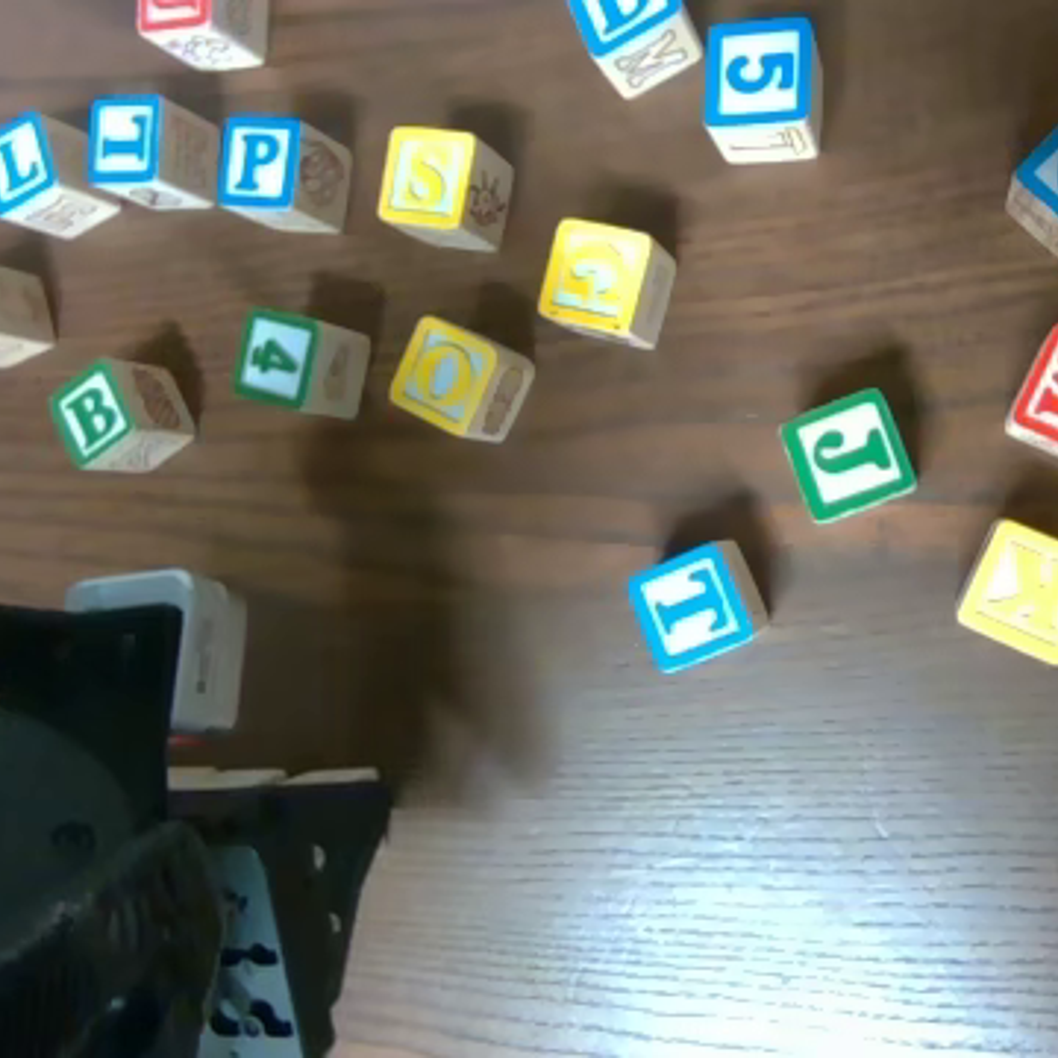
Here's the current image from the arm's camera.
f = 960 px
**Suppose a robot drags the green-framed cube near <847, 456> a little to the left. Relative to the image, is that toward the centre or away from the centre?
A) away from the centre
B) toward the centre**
B

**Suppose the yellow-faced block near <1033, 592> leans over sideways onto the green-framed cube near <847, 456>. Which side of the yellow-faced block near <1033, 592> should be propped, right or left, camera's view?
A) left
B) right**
A

